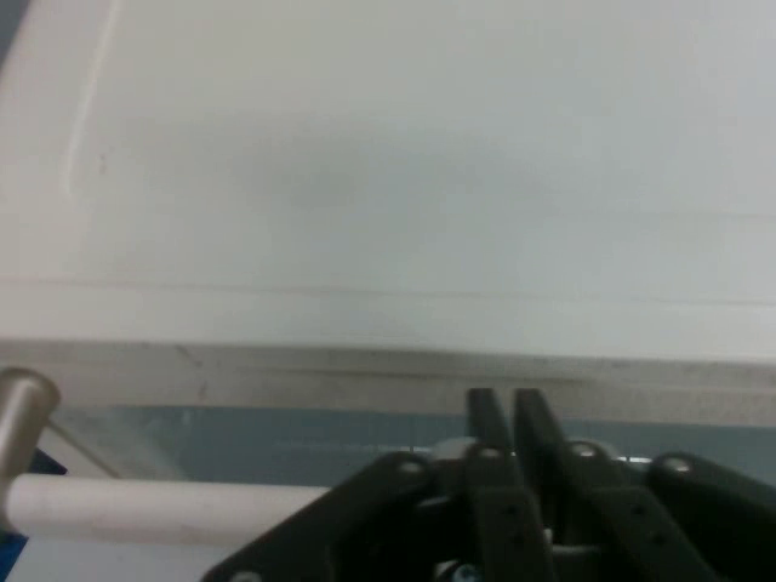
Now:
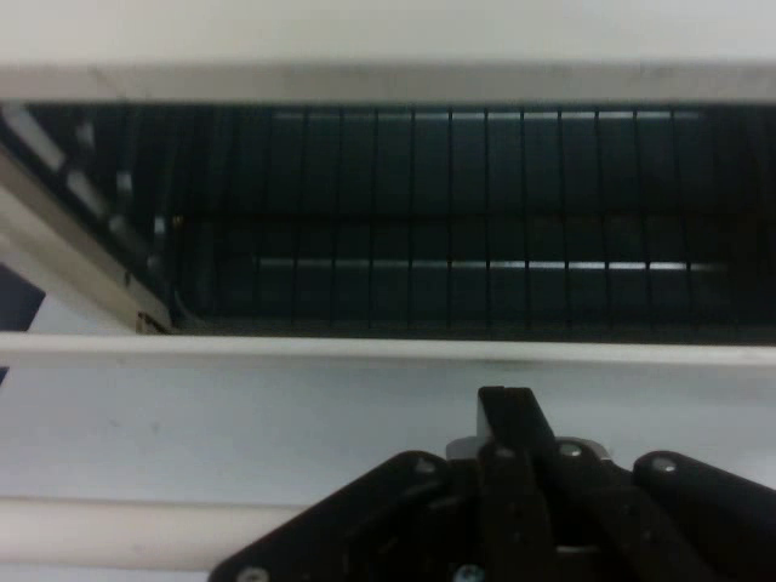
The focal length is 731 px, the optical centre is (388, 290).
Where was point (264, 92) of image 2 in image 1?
[310, 364]
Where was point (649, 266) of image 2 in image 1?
[631, 457]
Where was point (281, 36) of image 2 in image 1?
[325, 324]
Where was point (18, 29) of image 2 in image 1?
[121, 313]
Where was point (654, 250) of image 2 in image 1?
[635, 442]
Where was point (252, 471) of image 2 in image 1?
out of view
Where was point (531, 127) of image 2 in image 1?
hidden
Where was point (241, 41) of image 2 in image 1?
[295, 327]
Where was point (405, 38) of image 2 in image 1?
[420, 328]
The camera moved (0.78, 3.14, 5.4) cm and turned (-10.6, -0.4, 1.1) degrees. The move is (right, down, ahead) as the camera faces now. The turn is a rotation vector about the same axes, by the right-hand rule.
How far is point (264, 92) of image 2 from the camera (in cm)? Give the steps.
Same point in image 1: (310, 364)
Lens distortion: small
Without the rotation = (310, 364) rotated by (10.6, 0.4, -1.1) degrees = (315, 230)
Parallax in y = 230 - 92 = 138 px
Pixels from centre = 230 - 290 = -60 px
Depth = (focal length * move down - pixels from centre * move ahead) / parallax = (731 * 3.14 - (-60) * 5.4) / 138 = (2295.34 - (-324)) / 138 = 2619.34 / 138 = 19.0 cm
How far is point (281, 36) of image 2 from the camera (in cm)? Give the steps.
Same point in image 1: (325, 324)
Lens distortion: small
Without the rotation = (325, 324) rotated by (10.6, 0.4, -1.1) degrees = (329, 189)
Parallax in y = 189 - 36 = 153 px
Pixels from centre = 189 - 290 = -101 px
Depth = (focal length * move down - pixels from centre * move ahead) / parallax = (731 * 3.14 - (-101) * 5.4) / 153 = (2295.34 - (-545.4)) / 153 = 2840.74 / 153 = 18.6 cm
